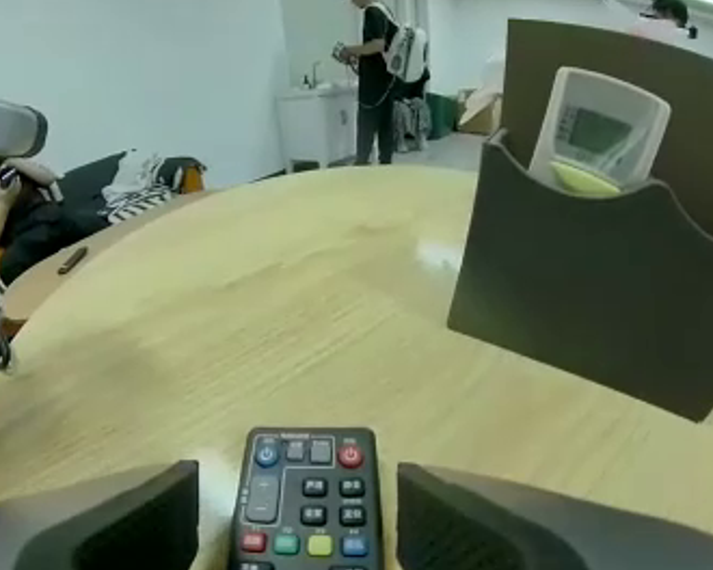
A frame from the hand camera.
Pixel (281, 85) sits 271.0 centimetres from the camera.
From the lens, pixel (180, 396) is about 15.0 centimetres away.
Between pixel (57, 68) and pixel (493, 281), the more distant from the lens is pixel (57, 68).
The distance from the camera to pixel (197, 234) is 30.8 centimetres.
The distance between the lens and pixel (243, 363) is 17.0 centimetres.
